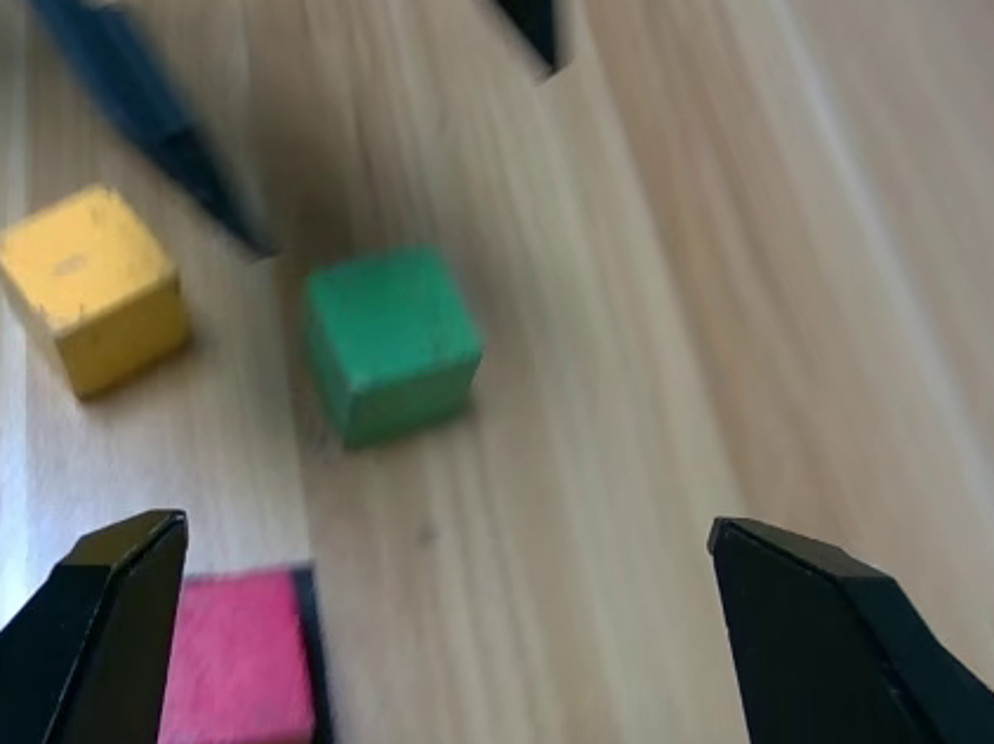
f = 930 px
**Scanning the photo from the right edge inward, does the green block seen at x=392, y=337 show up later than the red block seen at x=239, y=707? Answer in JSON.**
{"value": "no"}

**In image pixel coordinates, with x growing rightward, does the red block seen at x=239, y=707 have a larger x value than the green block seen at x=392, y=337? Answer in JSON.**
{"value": "no"}

